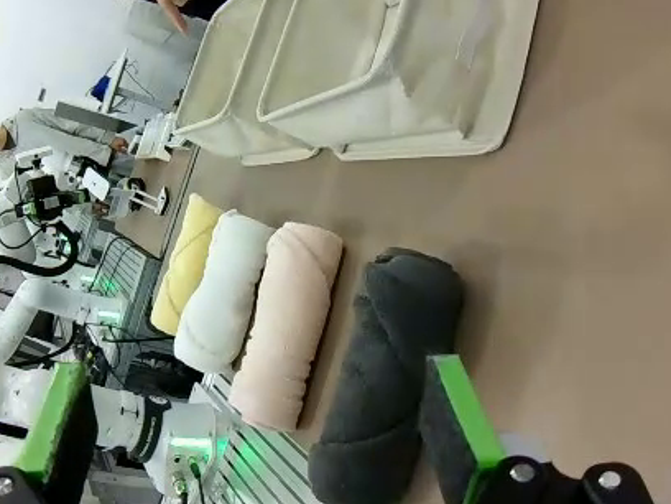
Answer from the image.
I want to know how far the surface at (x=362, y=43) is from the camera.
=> 701 mm, roughly.
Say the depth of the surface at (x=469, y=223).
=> Roughly 491 mm from the viewpoint.
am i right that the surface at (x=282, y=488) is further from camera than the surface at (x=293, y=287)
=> yep
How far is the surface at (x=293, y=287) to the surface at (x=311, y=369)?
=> Estimated: 94 mm.
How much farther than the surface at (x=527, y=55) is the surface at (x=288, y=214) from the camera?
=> Something like 323 mm.
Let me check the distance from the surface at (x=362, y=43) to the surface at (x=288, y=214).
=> Around 247 mm, point to point.
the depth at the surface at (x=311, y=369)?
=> Maybe 625 mm.
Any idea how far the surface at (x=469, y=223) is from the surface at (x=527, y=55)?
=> Approximately 152 mm.
